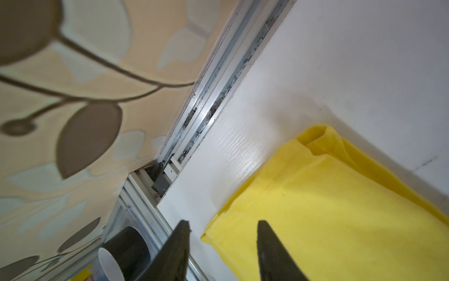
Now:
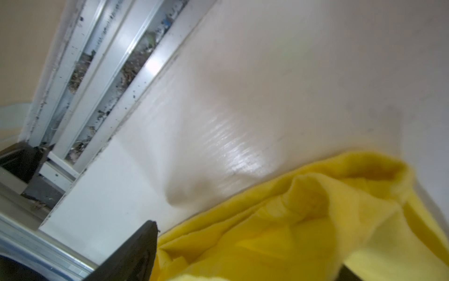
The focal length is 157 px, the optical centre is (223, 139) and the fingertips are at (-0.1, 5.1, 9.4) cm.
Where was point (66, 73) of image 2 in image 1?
[183, 119]
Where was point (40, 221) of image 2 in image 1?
[157, 203]
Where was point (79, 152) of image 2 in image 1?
[184, 156]
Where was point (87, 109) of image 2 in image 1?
[191, 134]
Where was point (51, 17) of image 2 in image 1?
[184, 96]
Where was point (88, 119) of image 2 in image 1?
[192, 137]
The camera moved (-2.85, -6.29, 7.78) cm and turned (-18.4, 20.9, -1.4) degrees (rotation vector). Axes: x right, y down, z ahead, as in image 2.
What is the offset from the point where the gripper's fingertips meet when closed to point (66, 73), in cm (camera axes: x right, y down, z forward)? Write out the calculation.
Match in image 1: (183, 119)
Lens distortion: small
Corrected for the turn = (183, 119) rotated by (18.4, -20.9, 1.4) degrees = (104, 51)
Disparity in x = 104 − 66 = 38 px
Pixels from centre = 104 − 223 = -119 px
Depth = (focal length × move right − pixels from centre × move ahead) ÷ disparity = (157 × (-2.85) − (-119) × 7.78) ÷ 38 = (-447.45 − (-925.82)) ÷ 38 = 478.37 ÷ 38 = 12.6 cm
Right of the camera ≈ -12.7 cm
Down from the camera ≈ -5.0 cm
From the fingertips = (right, down, depth) − fingertips = (-12.7, -5.0, 12.6) − (-0.1, 5.1, 9.4) = (-12.6, -10.1, 3.2) cm
Between the fingers? no
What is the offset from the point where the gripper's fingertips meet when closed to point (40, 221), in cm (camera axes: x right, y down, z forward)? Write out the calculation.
Match in image 1: (157, 203)
Lens distortion: small
Corrected for the turn = (157, 203) rotated by (18.4, -20.9, 1.4) degrees = (82, 155)
Disparity in y = 155 − 221 = -66 px
Pixels from centre = 155 − 139 = 16 px
Depth = (focal length × move down − pixels from centre × move ahead) ÷ disparity = (157 × (-6.29) − 16 × 7.78) ÷ (-66) = (-987.53 − 124.48) ÷ (-66) = -1112.01 ÷ (-66) = 16.8 cm
Right of the camera ≈ -19.7 cm
Down from the camera ≈ 8.2 cm
From the fingertips = (right, down, depth) − fingertips = (-19.7, 8.2, 16.8) − (-0.1, 5.1, 9.4) = (-19.6, 3.1, 7.4) cm
Between the fingers? no
